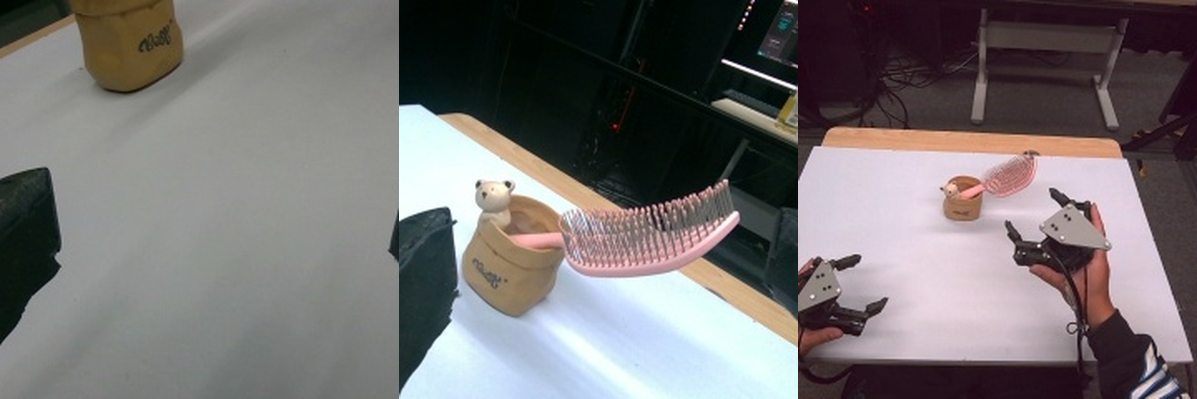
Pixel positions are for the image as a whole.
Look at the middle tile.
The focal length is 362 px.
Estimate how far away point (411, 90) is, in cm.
133.3
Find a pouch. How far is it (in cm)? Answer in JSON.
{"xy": [508, 266], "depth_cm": 28.2}
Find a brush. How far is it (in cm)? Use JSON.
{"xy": [650, 232], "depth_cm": 22.6}
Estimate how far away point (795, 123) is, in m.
1.13
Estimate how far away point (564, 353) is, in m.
0.29
